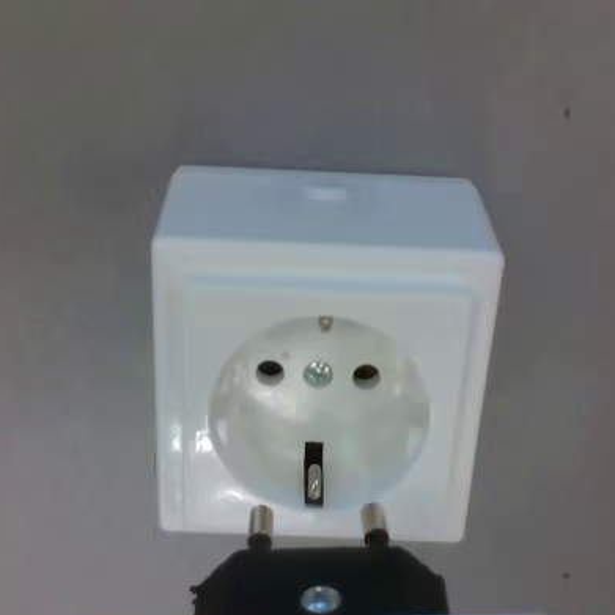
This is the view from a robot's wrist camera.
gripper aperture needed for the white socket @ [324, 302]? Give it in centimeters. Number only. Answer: 5.7
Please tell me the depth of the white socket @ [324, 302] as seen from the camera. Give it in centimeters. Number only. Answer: 15.8
